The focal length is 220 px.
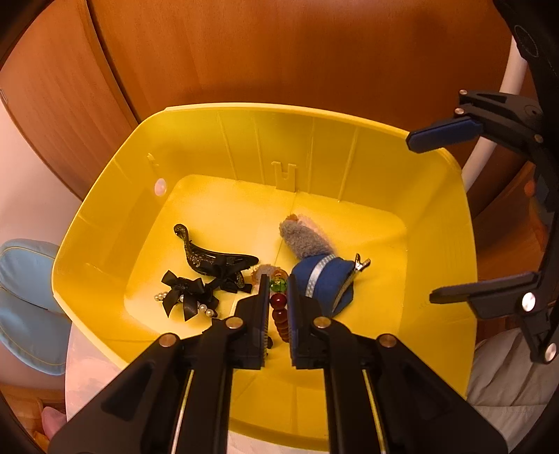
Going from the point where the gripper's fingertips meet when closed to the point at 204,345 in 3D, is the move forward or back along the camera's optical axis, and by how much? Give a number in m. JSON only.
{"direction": "back", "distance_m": 0.066}

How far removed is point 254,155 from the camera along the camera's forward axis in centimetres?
23.6

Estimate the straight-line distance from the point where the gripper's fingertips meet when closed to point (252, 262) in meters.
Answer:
0.088

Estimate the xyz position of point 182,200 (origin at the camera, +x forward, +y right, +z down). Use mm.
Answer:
(277, -132, -40)

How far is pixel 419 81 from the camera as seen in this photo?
0.539 feet

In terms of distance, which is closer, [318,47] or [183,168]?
[318,47]

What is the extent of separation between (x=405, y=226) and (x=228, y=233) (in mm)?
220

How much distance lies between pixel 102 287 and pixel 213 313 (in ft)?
0.456

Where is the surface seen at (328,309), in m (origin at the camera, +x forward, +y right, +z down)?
(0.160, 0.041, 0.064)

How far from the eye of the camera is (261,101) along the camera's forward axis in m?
0.255

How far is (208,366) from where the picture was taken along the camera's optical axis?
2.16 inches

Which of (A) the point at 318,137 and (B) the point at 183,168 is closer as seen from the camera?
(A) the point at 318,137

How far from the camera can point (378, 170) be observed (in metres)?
0.200

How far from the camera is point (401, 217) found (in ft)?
0.784

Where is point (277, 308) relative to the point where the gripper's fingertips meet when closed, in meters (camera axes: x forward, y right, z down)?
(-0.011, 0.000, 0.012)

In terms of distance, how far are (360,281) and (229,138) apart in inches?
8.32

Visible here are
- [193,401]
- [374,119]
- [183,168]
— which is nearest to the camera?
[193,401]

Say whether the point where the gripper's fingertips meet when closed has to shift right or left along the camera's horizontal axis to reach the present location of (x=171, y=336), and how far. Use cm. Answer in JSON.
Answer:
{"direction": "left", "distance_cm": 4.0}

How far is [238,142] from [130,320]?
24.2cm

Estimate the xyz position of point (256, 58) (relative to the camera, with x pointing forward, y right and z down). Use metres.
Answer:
(0.195, -0.024, -0.205)

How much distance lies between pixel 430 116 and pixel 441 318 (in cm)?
24.1

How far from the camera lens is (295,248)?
19.6 centimetres

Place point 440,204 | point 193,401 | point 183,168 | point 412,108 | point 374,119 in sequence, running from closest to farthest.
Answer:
point 193,401, point 440,204, point 412,108, point 374,119, point 183,168

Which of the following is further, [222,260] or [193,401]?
[222,260]

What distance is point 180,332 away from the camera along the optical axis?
0.644 feet

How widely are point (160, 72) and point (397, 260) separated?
411mm

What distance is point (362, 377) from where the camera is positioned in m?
0.049
